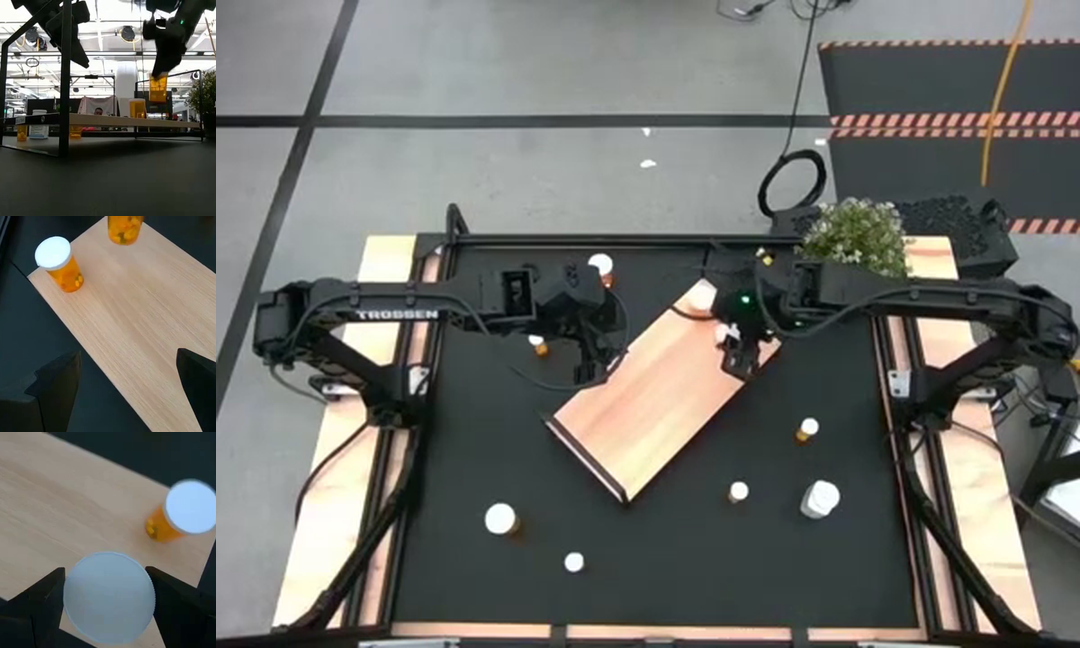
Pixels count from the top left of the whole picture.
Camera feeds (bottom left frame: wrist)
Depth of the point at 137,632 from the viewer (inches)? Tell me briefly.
The depth of the point at 137,632 is 3.6 in.

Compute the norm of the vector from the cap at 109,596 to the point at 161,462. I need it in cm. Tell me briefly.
From the cap at 109,596 to the point at 161,462 it is 20.8 cm.

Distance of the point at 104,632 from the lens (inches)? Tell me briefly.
The camera sees the point at 104,632 at a depth of 3.6 in.

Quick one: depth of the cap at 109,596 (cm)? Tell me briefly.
In camera coordinates, the cap at 109,596 has a depth of 9.2 cm.

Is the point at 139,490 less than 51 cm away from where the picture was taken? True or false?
True.

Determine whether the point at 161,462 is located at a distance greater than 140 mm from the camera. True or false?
True.

